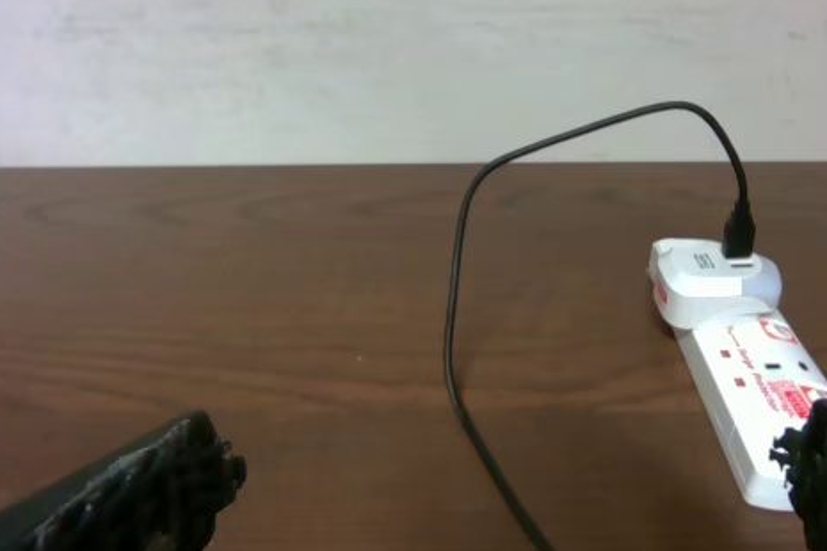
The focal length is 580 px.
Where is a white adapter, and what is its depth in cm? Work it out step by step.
Position in the image: (758, 377)
Edges: (697, 387), (798, 341)
Size in the image = sqrt((798 - 697)^2 + (387 - 341)^2) = 111 px
Actual size: about 6.3 cm
Depth = focal length * actual size / size in the image = 580 * 6.3 / 111 = 32.9 cm
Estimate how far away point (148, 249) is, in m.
0.472
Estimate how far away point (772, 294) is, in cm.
33.4
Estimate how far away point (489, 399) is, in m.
0.322
